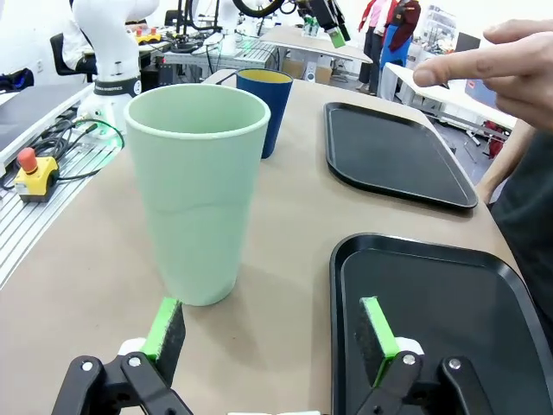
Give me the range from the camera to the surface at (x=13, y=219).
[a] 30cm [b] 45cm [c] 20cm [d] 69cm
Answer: b
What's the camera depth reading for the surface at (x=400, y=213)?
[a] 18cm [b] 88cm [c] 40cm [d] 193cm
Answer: c
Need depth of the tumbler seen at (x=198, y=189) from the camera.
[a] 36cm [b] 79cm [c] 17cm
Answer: c
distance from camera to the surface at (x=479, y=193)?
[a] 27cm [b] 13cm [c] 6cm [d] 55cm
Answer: d
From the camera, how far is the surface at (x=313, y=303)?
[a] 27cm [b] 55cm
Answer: a
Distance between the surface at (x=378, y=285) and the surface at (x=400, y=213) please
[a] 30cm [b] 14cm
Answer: b
